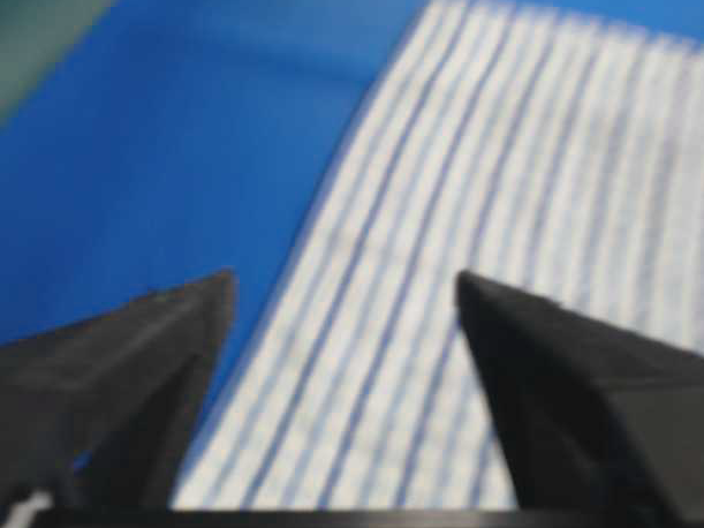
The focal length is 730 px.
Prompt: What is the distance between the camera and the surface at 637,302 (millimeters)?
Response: ~323 millimeters

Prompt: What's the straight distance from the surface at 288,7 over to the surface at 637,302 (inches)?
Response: ~10.2 inches

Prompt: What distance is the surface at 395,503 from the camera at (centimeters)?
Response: ~27.5 centimeters

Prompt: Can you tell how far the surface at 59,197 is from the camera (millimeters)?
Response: ~353 millimeters

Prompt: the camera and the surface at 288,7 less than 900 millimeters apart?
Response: Yes

